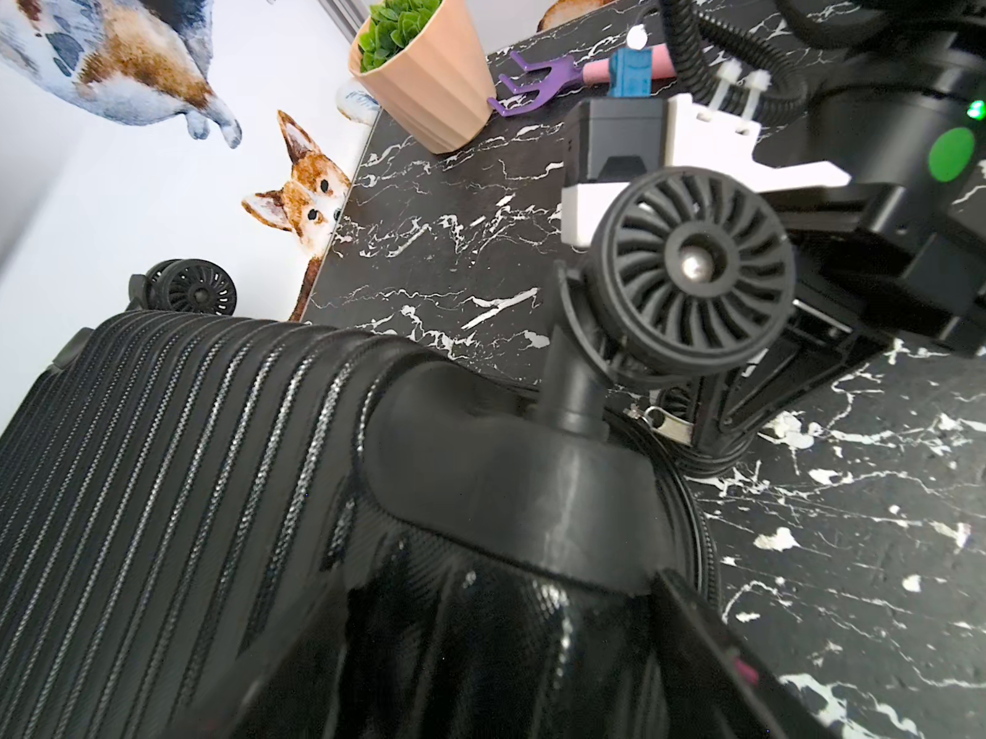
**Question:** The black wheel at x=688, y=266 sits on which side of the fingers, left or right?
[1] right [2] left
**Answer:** [1]

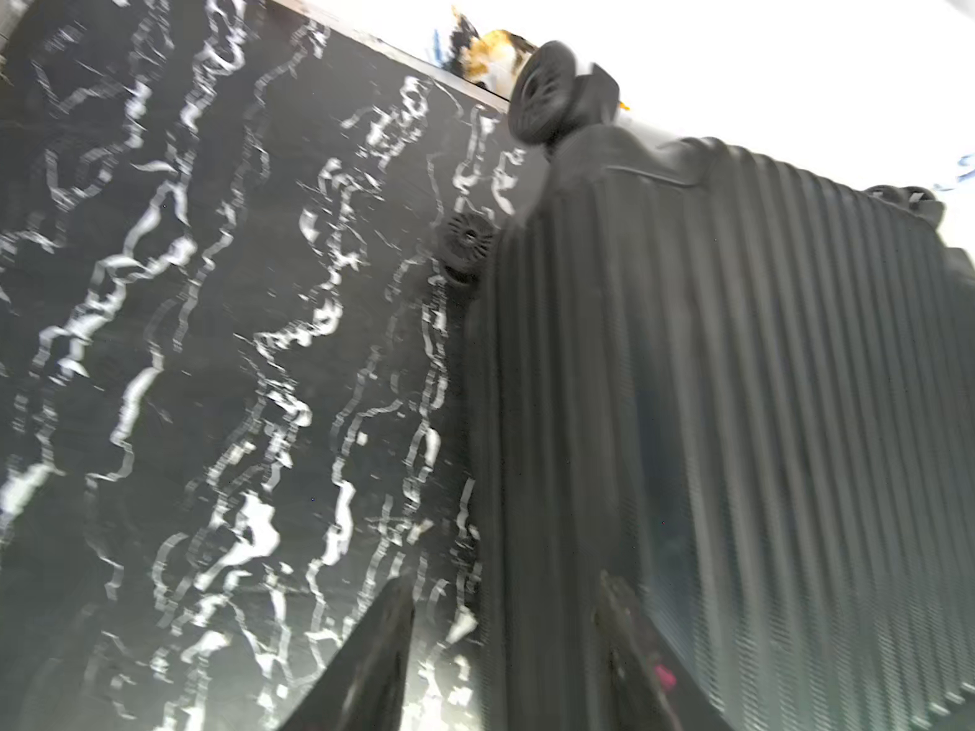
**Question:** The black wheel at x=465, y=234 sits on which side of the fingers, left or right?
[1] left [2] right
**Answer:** [1]

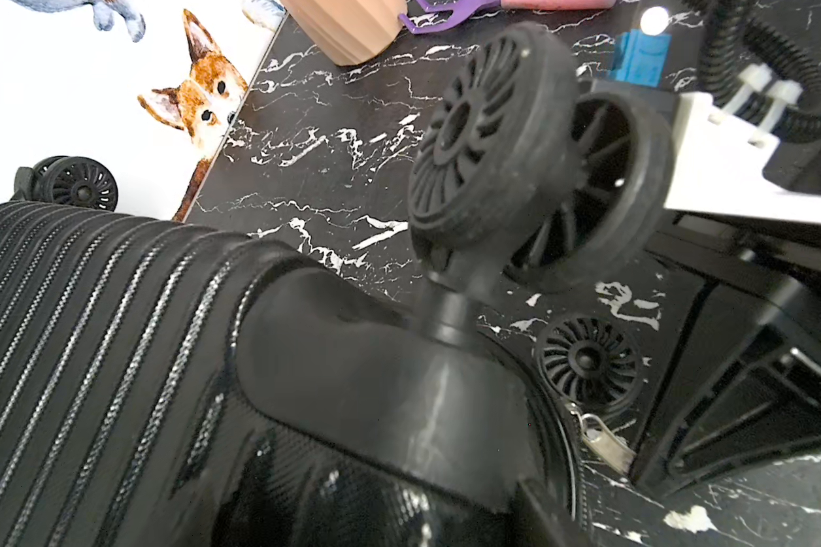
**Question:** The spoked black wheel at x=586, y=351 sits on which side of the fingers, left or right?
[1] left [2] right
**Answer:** [2]

